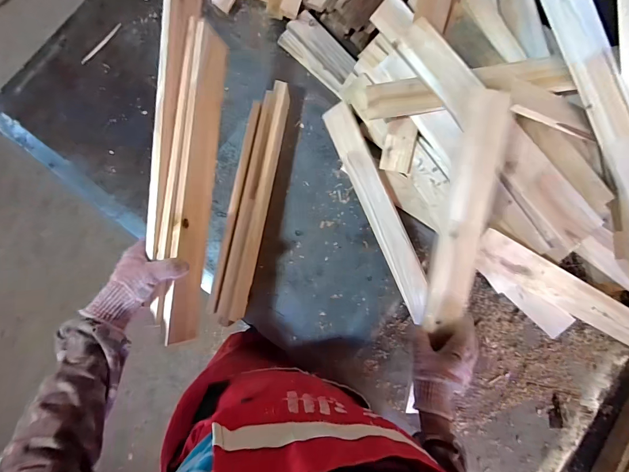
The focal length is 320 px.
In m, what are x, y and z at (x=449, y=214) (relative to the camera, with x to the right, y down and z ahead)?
(0.214, -0.033, 0.507)

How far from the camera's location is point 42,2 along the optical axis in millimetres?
1362

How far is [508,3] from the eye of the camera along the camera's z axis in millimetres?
622

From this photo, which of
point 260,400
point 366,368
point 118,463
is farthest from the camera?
point 118,463

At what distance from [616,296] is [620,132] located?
1.160ft

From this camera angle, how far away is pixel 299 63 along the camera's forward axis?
745 mm

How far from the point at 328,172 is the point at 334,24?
13.80 inches

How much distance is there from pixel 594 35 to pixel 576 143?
0.174 metres

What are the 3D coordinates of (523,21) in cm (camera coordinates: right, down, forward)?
(40.7, -41.8, 62.3)

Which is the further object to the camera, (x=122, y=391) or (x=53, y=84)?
(x=122, y=391)

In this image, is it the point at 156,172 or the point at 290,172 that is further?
the point at 290,172

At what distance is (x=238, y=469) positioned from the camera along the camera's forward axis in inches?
8.74

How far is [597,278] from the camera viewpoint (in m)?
0.680

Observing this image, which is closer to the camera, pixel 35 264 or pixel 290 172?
pixel 290 172

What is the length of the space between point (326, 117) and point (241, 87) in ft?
0.715

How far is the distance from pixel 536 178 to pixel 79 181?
36.49 inches

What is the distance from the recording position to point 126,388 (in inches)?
49.84

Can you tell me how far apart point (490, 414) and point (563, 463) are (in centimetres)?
17.2

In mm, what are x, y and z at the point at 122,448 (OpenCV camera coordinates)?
(-749, 829, 1245)

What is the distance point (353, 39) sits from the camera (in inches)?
29.46

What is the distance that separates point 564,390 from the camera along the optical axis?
2.252 ft

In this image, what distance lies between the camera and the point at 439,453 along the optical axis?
43.9 cm

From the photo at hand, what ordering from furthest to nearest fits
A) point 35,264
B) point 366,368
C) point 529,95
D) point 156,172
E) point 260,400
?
point 35,264 → point 366,368 → point 529,95 → point 156,172 → point 260,400
